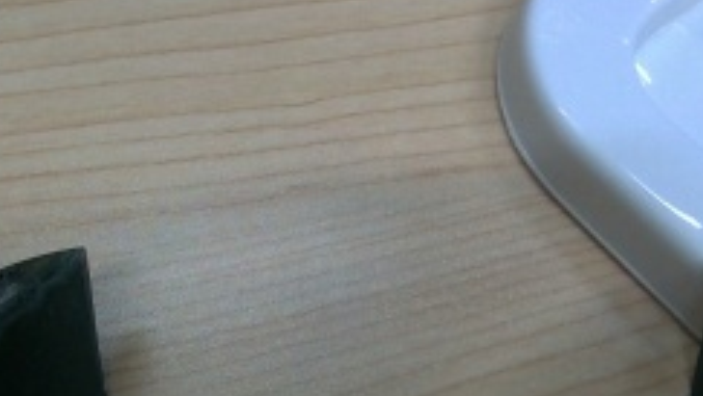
Q: what depth is pixel (545, 56) at
A: 11.3 cm
Q: What's the depth of pixel (438, 325) in this frame?
A: 10.3 cm
Q: From where this photo was taken, how far away is pixel (661, 264)?
A: 10.2 cm
Q: Camera-wise, pixel (151, 70) or pixel (415, 284), which is closer?
A: pixel (415, 284)
Q: I need to know if pixel (163, 224) is closer than 20 cm to the camera. Return a boolean.
A: true
